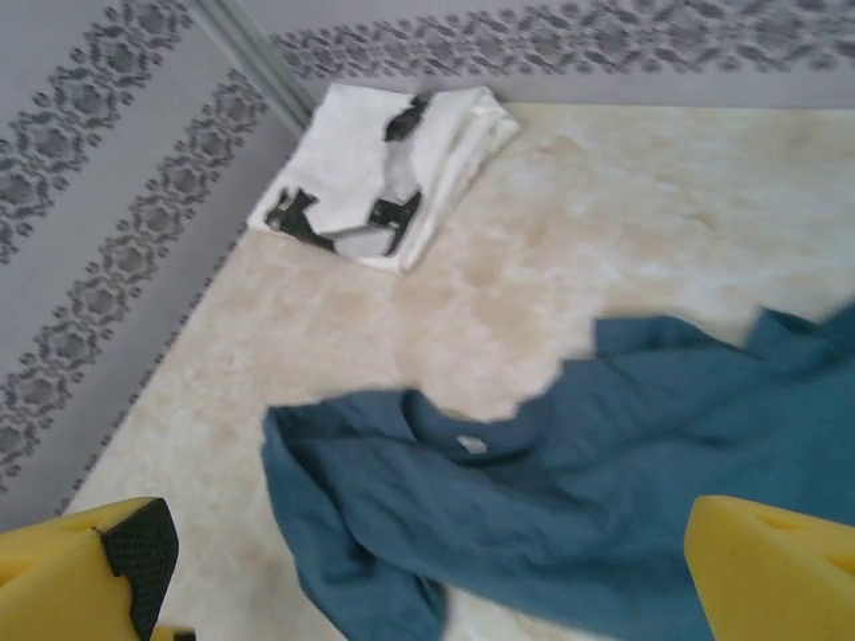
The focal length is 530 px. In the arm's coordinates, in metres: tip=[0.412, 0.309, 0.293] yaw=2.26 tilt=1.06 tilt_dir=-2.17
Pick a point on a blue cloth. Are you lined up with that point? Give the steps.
Blue cloth: at (556, 524)
Going straight down, the gripper lands at: (625, 598)
Error right in the picture ≈ -0.032 m
Error up in the picture ≈ 0.041 m
Picture right, in the arm's axes = (cos(yaw), sin(yaw)) = (cos(2.26), sin(2.26)) = (-0.636, 0.772)
Picture up, in the arm's axes = (-sin(yaw), cos(yaw)) = (-0.772, -0.636)
Move = error right · picture right + error up · picture up = -0.032 · (-0.636, 0.772) + 0.041 · (-0.772, -0.636) = (-0.011, -0.051) m
Goal = tip + move = (0.412, 0.309) + (-0.011, -0.051) = (0.401, 0.258) m
Length of the move = √((-0.011)² + (-0.051)²) = 0.052 m
Lined up (within 0.02 m)? 0.052 ≥ 0.02, so no
